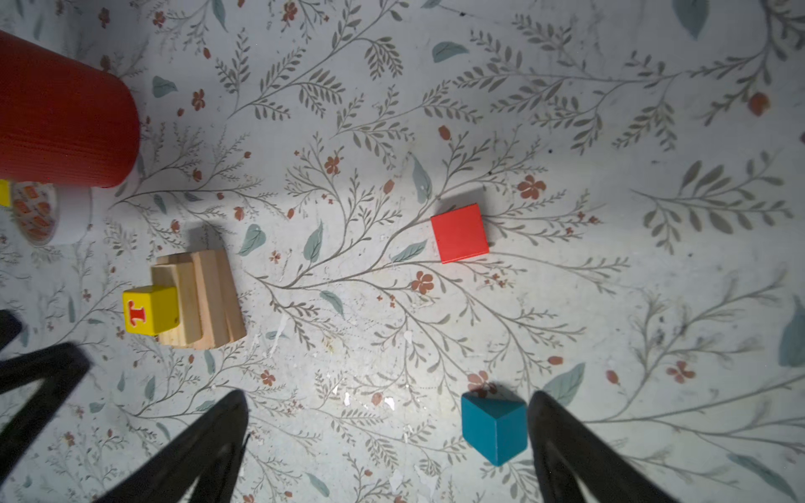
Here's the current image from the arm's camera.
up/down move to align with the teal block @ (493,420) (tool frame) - down: 8.2 cm
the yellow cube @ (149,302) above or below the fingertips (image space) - above
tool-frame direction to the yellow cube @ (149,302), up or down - down
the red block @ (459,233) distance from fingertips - 11.0 cm
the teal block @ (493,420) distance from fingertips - 11.6 cm
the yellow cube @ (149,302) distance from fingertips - 19.5 cm
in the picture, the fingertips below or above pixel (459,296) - below
